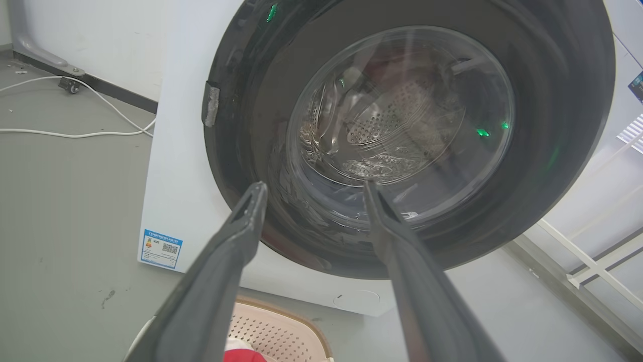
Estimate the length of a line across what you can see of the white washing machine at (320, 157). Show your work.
Actual size ≈ 61.1 cm
Opposite edges: (150, 157), (586, 157)
Size in the image = 586 − 150 = 436 px
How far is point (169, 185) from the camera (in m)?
0.391
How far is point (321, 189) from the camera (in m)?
0.427
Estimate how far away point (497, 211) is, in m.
0.382
